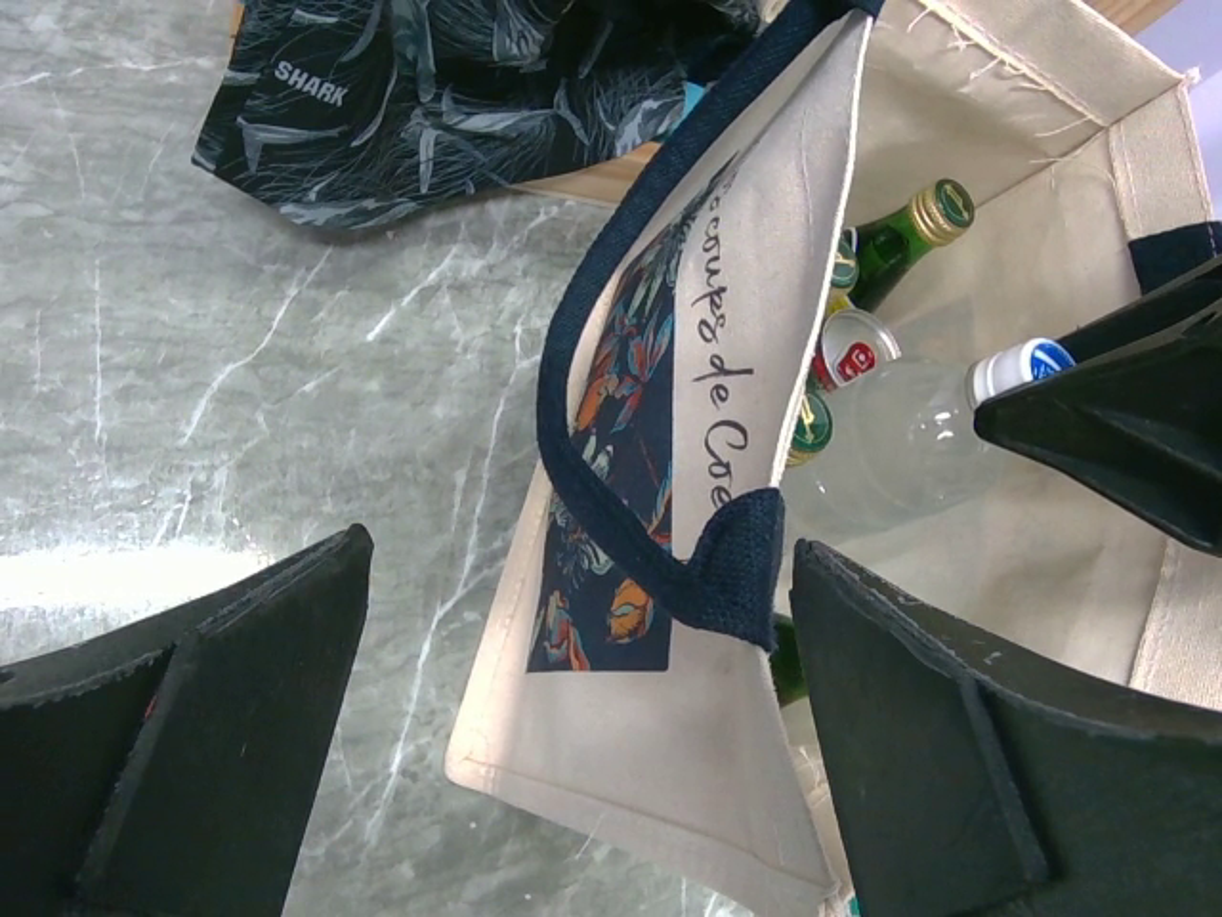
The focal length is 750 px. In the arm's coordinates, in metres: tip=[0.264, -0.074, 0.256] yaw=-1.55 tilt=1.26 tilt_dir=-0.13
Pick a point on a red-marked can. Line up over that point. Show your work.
Red-marked can: pixel (854, 342)
Spot straight below the gripper: (378, 652)
Gap right in the image ≈ 0.186 m
Gap up in the image ≈ 0.145 m
Image right, in the arm's axes = (cos(yaw), sin(yaw)) = (cos(-1.55), sin(-1.55)) = (0.021, -1.000)
Image up, in the arm's axes = (-sin(yaw), cos(yaw)) = (1.000, 0.021)
Move = gap right × image right + gap up × image up = 0.186 × (0.021, -1.000) + 0.145 × (1.000, 0.021) = (0.149, -0.183) m
Goal = tip + move = (0.264, -0.074) + (0.149, -0.183) = (0.413, -0.257) m
Distance to move = √(0.149² + (-0.183)²) = 0.236 m
Already lined up (within 0.02 m)? 0.236 ≥ 0.02, so no
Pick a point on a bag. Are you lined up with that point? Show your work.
Bag: pixel (621, 717)
Spot straight below the gripper: (378, 652)
Gap right in the image ≈ 0.066 m
Gap up in the image ≈ -0.029 m
Image right, in the arm's axes = (cos(yaw), sin(yaw)) = (cos(-1.55), sin(-1.55)) = (0.021, -1.000)
Image up, in the arm's axes = (-sin(yaw), cos(yaw)) = (1.000, 0.021)
Move = gap right × image right + gap up × image up = 0.066 × (0.021, -1.000) + (-0.029) × (1.000, 0.021) = (-0.028, -0.067) m
Goal = tip + move = (0.264, -0.074) + (-0.028, -0.067) = (0.236, -0.141) m
Distance to move = √((-0.028)² + (-0.067)²) = 0.073 m
Lined up (within 0.02 m)? 0.073 ≥ 0.02, so no
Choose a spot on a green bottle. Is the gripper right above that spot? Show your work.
Green bottle: pixel (940, 214)
Spot straight below the gripper: (378, 652)
Gap right in the image ≈ 0.193 m
Gap up in the image ≈ 0.186 m
Image right, in the arm's axes = (cos(yaw), sin(yaw)) = (cos(-1.55), sin(-1.55)) = (0.021, -1.000)
Image up, in the arm's axes = (-sin(yaw), cos(yaw)) = (1.000, 0.021)
Move = gap right × image right + gap up × image up = 0.193 × (0.021, -1.000) + 0.186 × (1.000, 0.021) = (0.190, -0.189) m
Goal = tip + move = (0.264, -0.074) + (0.190, -0.189) = (0.454, -0.263) m
Distance to move = √(0.190² + (-0.189)²) = 0.268 m
Lined up (within 0.02 m)? 0.268 ≥ 0.02, so no
